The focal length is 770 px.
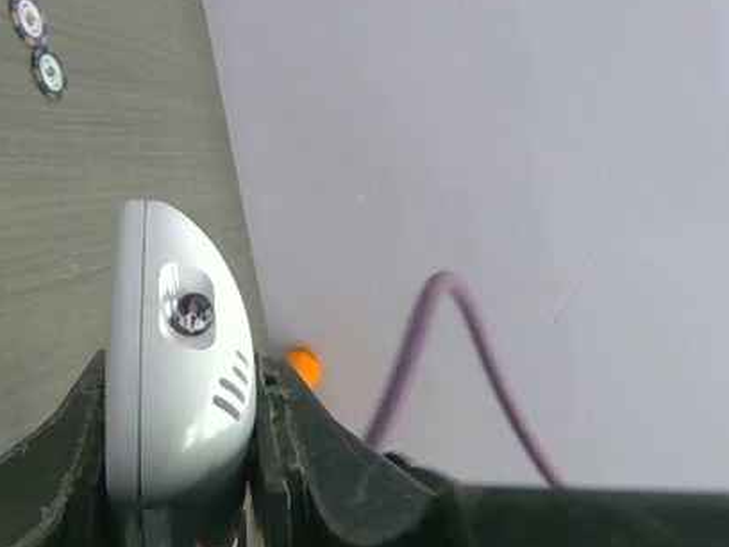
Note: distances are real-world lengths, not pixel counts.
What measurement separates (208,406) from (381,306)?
814 mm

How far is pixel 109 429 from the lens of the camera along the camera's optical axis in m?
0.097

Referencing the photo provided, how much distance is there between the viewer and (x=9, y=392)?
43.1 centimetres

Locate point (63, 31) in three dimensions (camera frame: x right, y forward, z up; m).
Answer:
(-0.228, 0.556, 0.186)

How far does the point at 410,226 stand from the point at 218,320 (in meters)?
0.797

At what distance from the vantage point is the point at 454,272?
2.907 ft

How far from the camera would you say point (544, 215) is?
2.831ft

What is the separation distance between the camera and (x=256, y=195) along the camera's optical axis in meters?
0.911

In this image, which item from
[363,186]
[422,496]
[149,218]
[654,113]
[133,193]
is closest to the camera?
[422,496]

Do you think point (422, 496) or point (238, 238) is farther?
point (238, 238)

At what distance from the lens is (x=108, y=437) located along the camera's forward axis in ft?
0.320

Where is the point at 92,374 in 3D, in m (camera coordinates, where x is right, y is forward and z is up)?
(-0.044, 0.118, -0.016)

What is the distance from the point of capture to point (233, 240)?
84.2 cm

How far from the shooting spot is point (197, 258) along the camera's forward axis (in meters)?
0.101

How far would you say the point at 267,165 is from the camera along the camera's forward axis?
0.905m

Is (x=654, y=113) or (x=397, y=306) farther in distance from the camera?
(x=397, y=306)

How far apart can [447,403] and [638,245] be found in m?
0.258

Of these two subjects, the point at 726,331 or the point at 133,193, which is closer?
the point at 133,193

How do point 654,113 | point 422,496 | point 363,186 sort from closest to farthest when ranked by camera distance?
1. point 422,496
2. point 654,113
3. point 363,186

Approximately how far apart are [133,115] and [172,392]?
60.7cm

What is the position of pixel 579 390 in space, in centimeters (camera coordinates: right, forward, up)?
(22.2, 87.9, -12.4)

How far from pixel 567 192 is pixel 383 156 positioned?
19.4cm
